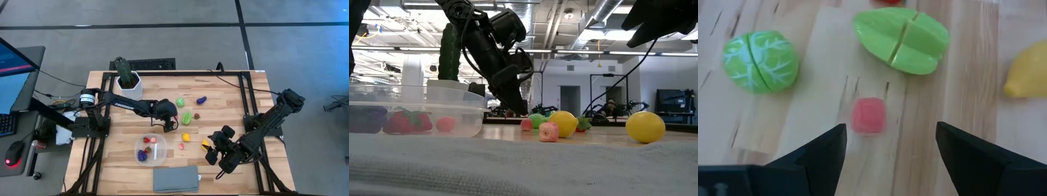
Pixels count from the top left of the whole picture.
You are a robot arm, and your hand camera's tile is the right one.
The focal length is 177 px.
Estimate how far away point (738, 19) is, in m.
0.18
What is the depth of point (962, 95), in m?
0.15
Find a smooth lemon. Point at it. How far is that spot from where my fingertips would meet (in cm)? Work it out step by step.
Where the fingertips would meet: at (890, 130), depth ≈ 11.0 cm
Smooth lemon: at (1027, 70), depth ≈ 12.2 cm
Ahead = object depth − fingertip depth = 12.2 − 11.0 = 1.2 cm
Right of the fingertips ≈ 9.7 cm
Down from the fingertips ≈ -3.9 cm
Distance = √(ahead² + right² + down²) = √(1.2² + 9.7² + (-3.9)²) = 10.5 cm
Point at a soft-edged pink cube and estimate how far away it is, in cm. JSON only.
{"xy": [868, 115], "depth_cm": 12.9}
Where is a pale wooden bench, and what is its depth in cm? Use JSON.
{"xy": [807, 131], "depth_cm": 14.7}
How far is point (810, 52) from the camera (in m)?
0.17
